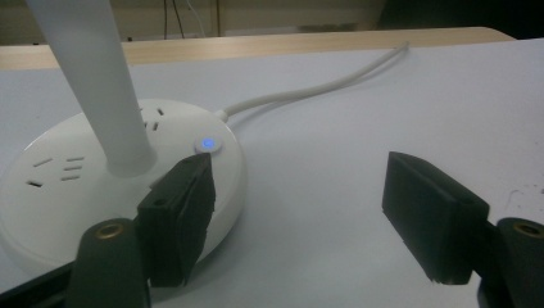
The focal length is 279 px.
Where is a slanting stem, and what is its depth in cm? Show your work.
Location: (96, 77)
Opposite edges: (74, 92), (127, 65)
Apparent size = sqrt((127 - 74)**2 + (92 - 65)**2) = 59 px
Actual size ~ 2.2 cm
Distance = focal length * actual size / apparent size = 279 * 2.2 / 59 = 10.4 cm
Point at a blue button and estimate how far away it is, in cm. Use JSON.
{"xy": [206, 141], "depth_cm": 15.6}
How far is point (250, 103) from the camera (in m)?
0.217
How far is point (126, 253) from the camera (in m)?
0.056
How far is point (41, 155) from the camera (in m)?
0.140
